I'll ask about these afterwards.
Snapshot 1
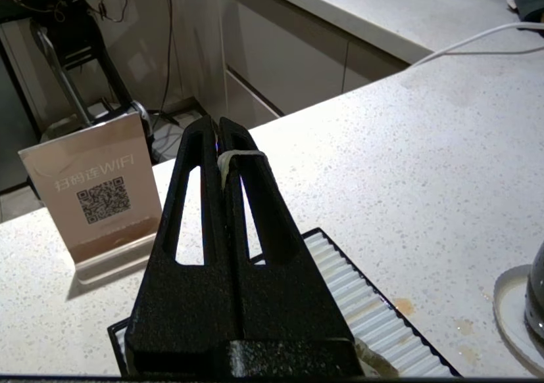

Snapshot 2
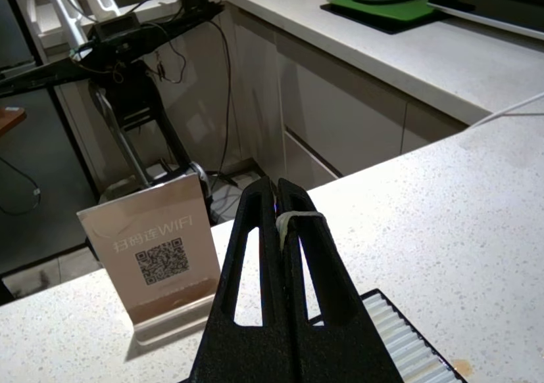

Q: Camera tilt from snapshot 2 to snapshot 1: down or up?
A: down
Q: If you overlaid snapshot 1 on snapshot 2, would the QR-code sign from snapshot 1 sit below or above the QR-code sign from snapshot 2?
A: above
